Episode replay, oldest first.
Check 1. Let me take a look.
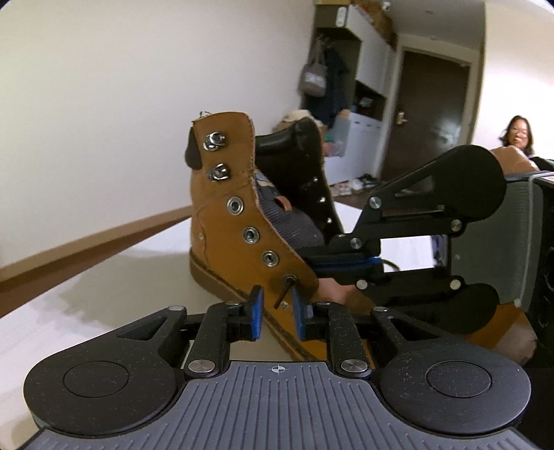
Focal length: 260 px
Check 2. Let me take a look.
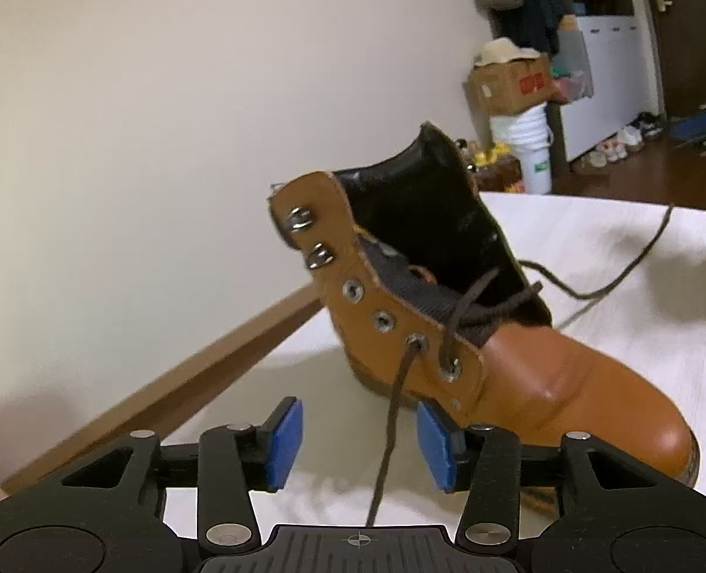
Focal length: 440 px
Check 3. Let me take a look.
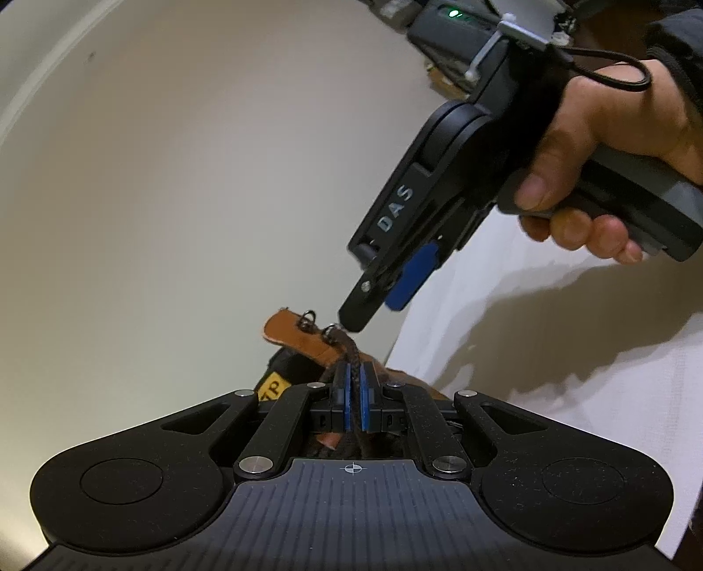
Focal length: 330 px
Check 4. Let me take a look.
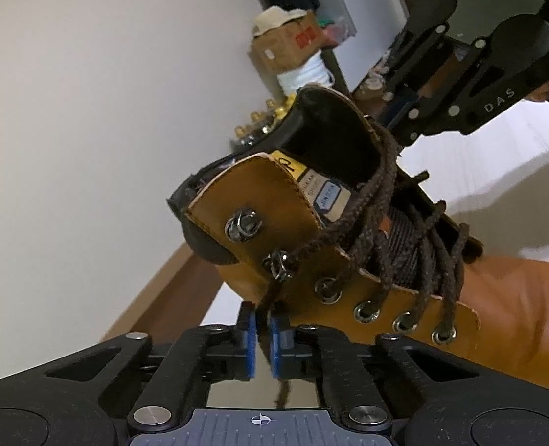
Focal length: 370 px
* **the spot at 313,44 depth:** 1.91 m
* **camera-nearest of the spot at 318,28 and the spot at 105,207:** the spot at 105,207
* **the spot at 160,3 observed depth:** 1.49 m
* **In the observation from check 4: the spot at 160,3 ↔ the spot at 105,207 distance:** 1.02 m
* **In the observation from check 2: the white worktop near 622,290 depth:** 0.35 m
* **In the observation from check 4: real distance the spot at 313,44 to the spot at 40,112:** 1.47 m
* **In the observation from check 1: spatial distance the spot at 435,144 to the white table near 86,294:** 3.74 m
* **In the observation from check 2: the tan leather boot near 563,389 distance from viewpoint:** 0.19 m
